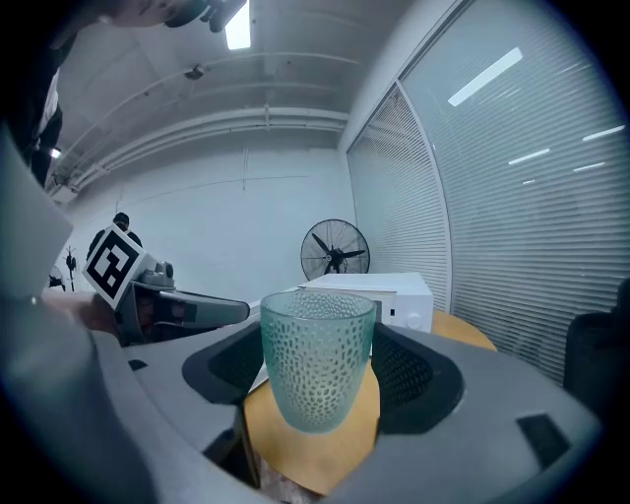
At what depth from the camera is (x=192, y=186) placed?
1.608 metres

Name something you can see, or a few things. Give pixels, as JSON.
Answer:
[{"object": "pale green dimpled glass cup", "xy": [318, 359]}]

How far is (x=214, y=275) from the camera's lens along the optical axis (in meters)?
1.643

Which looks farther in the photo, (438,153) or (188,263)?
(188,263)

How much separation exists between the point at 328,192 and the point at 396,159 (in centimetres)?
104.1

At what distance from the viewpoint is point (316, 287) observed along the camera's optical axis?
51.6 cm

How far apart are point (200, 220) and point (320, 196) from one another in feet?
5.287

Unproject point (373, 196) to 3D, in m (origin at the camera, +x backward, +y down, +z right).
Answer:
(-1.337, -0.528, 0.553)

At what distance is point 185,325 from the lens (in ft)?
0.354

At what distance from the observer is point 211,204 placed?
1.659 meters

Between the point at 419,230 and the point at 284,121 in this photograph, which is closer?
the point at 419,230

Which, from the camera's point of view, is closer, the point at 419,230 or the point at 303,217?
the point at 419,230

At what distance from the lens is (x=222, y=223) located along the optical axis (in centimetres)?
168.2

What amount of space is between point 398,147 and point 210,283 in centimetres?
241.5

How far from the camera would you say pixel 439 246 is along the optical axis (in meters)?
0.725

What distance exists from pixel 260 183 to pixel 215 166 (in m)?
0.742

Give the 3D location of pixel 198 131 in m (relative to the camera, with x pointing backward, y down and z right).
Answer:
(-1.254, -1.491, -1.468)

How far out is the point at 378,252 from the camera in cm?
135.9
